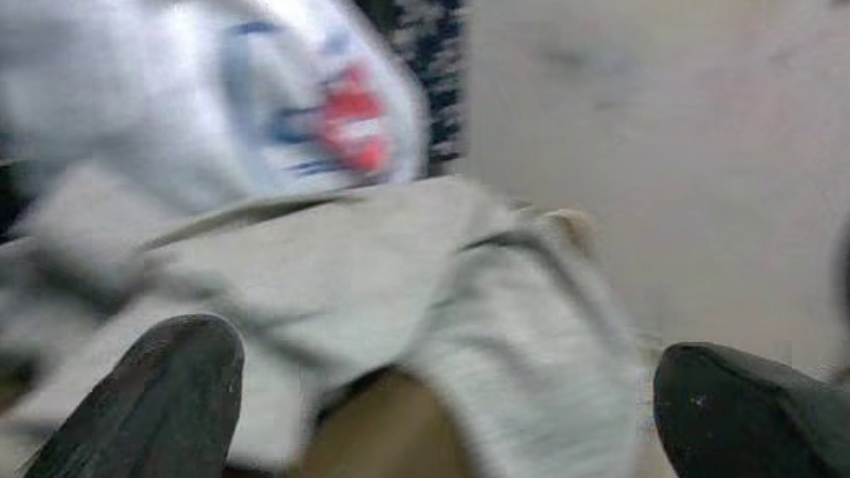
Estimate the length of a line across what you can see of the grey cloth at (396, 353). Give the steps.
Real size ~ 30.1 cm
Edges: (32, 238), (636, 429)
Size in pixels = sqrt((636 - 32)**2 + (429 - 238)**2) = 633 px
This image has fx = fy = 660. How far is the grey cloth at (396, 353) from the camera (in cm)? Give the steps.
Depth = focal length * real size / size in pixels = 660 * 30.1 / 633 = 31.4 cm
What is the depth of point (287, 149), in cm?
36.7
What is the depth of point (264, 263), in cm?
26.8
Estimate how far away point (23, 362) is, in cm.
25.0
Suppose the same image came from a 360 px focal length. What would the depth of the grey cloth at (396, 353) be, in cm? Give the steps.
Depth = focal length * real size / size in pixels = 360 * 30.1 / 633 = 17.1 cm
